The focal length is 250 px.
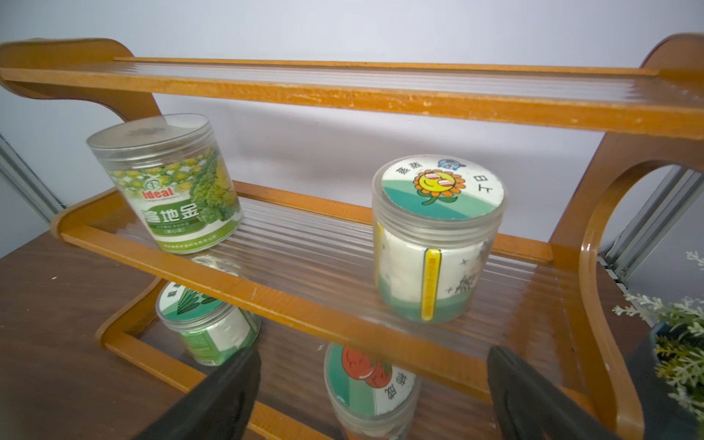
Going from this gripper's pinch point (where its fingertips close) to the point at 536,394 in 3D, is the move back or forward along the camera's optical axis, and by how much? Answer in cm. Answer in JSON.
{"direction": "back", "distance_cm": 3.0}

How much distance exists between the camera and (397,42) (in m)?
0.314

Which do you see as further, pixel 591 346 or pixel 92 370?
pixel 92 370

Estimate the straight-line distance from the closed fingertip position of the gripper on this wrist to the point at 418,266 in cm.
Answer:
6.8

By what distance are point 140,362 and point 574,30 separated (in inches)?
24.32

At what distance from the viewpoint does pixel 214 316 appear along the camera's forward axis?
0.253 metres

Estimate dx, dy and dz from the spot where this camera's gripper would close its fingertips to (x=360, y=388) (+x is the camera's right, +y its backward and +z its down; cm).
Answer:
(-0.2, -9.9, 7.3)

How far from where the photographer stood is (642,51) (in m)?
0.279

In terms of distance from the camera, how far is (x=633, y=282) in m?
0.381

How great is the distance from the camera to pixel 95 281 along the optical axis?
42.0 cm

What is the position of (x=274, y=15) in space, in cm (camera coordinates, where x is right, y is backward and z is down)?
(-11.4, -32.2, -25.1)

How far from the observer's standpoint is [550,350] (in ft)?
0.531

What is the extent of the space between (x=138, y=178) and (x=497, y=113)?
24.2 cm

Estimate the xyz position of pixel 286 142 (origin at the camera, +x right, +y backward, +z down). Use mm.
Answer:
(-125, -407, -123)

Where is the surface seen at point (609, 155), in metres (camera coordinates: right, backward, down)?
(0.168, -0.166, -0.042)

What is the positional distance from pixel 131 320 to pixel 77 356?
0.074 meters

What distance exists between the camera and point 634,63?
0.937 ft

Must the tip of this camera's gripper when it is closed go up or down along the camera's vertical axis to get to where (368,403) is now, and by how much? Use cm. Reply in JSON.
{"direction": "down", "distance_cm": 7.8}

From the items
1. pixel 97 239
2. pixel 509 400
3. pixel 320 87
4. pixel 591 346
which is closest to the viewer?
pixel 509 400

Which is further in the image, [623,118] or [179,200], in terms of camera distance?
[179,200]

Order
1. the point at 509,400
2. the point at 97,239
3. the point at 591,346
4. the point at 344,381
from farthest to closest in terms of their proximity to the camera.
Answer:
the point at 97,239 → the point at 344,381 → the point at 591,346 → the point at 509,400

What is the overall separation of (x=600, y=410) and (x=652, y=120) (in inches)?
5.42

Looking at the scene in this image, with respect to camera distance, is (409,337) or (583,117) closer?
(583,117)

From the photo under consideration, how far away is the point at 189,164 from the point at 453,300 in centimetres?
22.6

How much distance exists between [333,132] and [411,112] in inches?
11.80

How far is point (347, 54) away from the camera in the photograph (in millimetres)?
331

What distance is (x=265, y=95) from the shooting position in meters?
0.126
